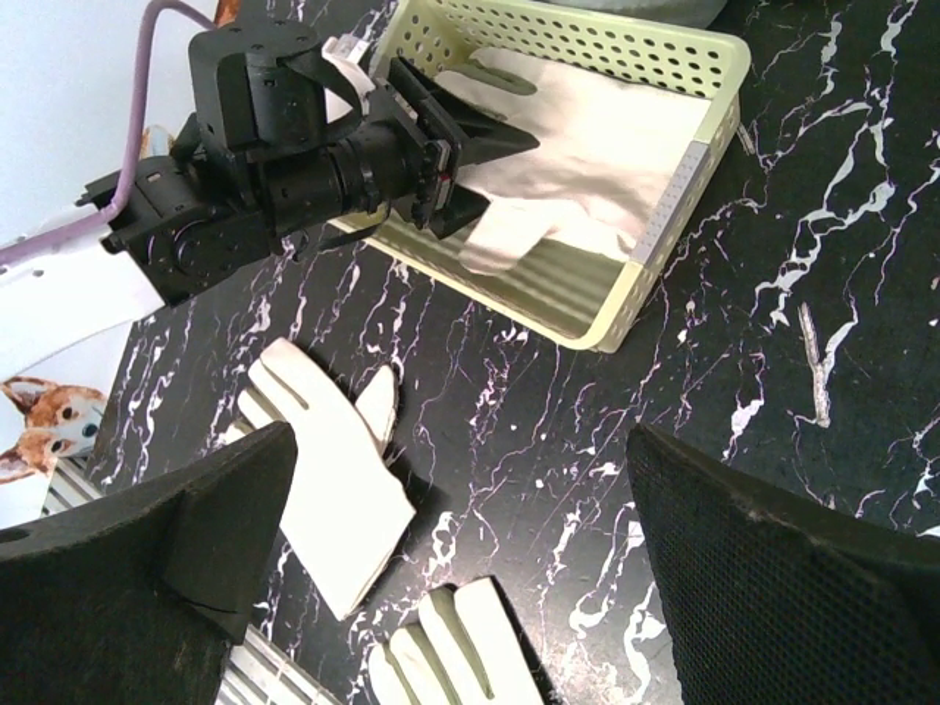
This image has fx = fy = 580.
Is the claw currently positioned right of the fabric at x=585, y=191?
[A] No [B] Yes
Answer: [A] No
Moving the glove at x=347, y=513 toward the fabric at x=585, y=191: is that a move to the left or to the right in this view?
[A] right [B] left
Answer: [A] right
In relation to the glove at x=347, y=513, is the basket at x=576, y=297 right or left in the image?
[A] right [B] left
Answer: [A] right
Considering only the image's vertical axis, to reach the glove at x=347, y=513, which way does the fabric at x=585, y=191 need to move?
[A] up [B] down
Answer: [B] down
